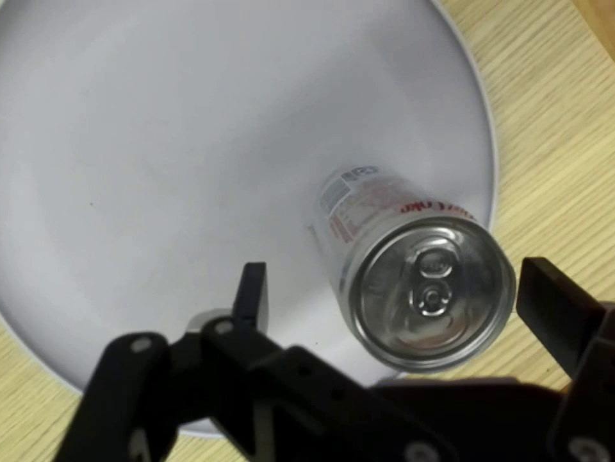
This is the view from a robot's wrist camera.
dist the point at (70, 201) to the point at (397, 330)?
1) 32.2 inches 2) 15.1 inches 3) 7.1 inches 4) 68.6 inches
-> 3) 7.1 inches
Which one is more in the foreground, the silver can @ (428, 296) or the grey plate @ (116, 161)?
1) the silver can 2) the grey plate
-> 1) the silver can
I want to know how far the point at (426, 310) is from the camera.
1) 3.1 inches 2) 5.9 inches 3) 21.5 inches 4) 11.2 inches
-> 2) 5.9 inches
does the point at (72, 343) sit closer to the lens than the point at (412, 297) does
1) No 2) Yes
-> 1) No
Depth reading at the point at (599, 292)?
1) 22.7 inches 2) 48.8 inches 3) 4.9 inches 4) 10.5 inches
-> 4) 10.5 inches
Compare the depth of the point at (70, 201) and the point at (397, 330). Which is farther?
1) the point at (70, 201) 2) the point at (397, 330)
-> 1) the point at (70, 201)
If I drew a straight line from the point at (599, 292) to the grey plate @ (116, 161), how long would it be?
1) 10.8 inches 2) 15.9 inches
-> 1) 10.8 inches
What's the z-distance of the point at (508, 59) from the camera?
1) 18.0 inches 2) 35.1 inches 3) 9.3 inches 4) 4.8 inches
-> 3) 9.3 inches
